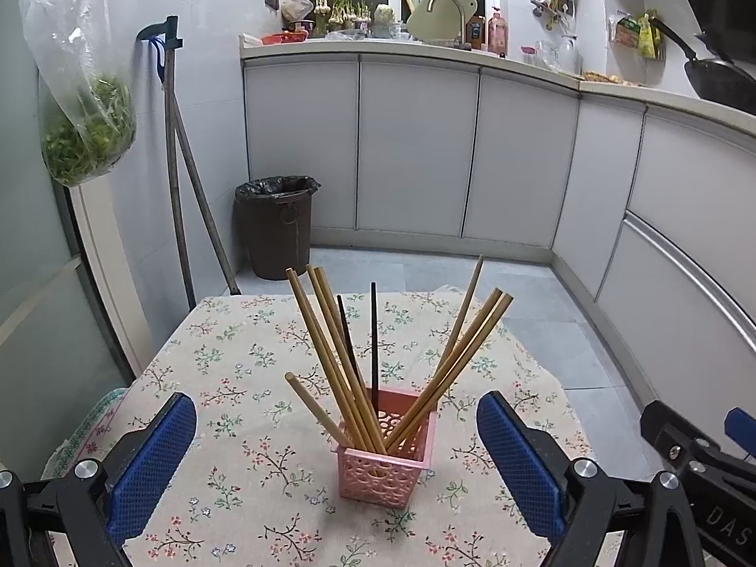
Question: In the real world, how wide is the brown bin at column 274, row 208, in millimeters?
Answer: 236 millimeters

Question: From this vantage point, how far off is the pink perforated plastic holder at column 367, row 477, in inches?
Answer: 10.7 inches

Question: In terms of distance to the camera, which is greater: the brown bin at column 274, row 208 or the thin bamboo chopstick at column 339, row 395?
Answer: the brown bin

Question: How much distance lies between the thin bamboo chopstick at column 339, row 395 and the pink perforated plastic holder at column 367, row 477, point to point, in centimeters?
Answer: 8.1 centimeters

